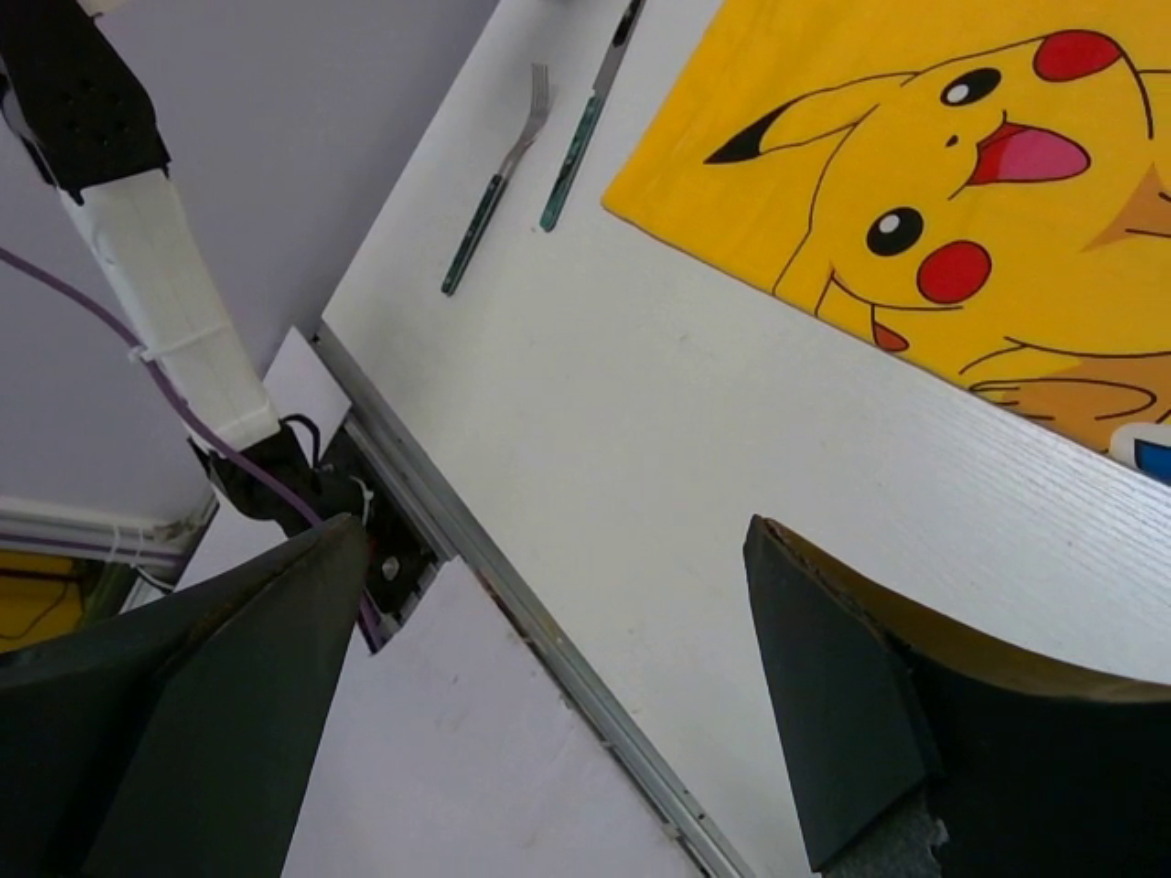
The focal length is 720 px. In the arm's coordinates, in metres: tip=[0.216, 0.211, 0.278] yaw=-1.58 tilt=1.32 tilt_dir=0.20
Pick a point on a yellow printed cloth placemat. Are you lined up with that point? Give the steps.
Yellow printed cloth placemat: pixel (937, 174)
Spot straight below the gripper: (912, 636)
Error right in the picture: about 0.051 m
Error up in the picture: about 0.242 m
Picture right, in the arm's axes = (cos(yaw), sin(yaw)) = (cos(-1.58), sin(-1.58)) = (-0.009, -1.000)
Picture up, in the arm's axes = (-sin(yaw), cos(yaw)) = (1.000, -0.009)
Move = error right * picture right + error up * picture up = 0.051 * (-0.009, -1.000) + 0.242 * (1.000, -0.009) = (0.242, -0.053) m
Goal = tip + move = (0.216, 0.211) + (0.242, -0.053) = (0.458, 0.158) m
Length of the move = sqrt(0.242^2 + (-0.053)^2) = 0.248 m
Lined up (within 0.02 m)? 0.248 >= 0.02, so no
